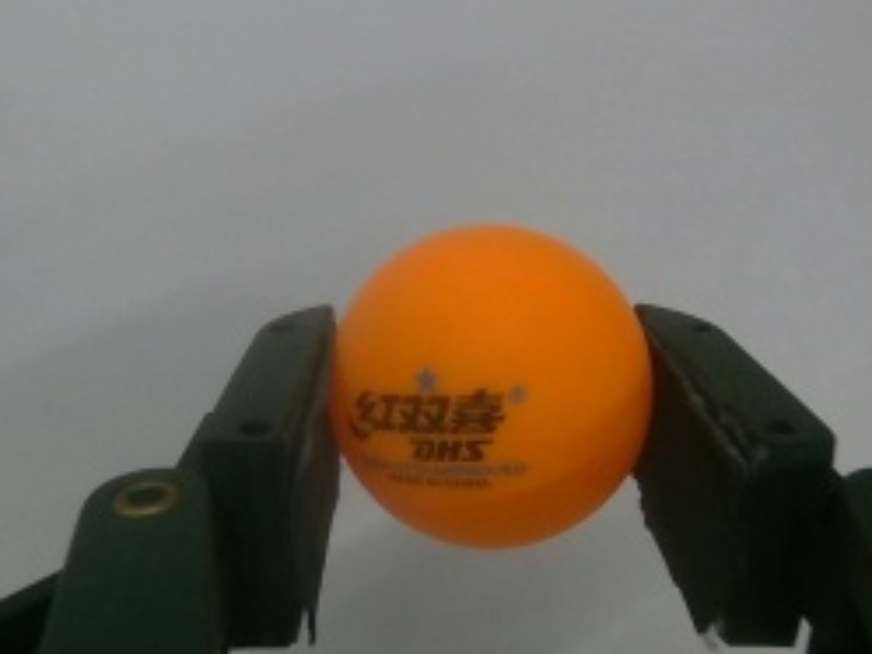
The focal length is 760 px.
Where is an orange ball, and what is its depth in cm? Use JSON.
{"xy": [488, 407], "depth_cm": 6.8}
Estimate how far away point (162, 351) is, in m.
0.175
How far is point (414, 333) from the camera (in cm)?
7.1
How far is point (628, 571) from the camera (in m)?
0.166
